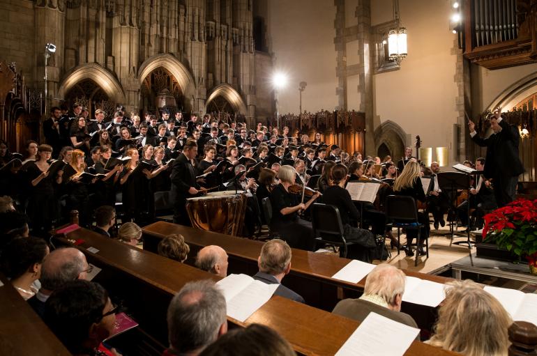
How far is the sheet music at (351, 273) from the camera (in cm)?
264.3
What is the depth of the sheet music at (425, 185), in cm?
658.2
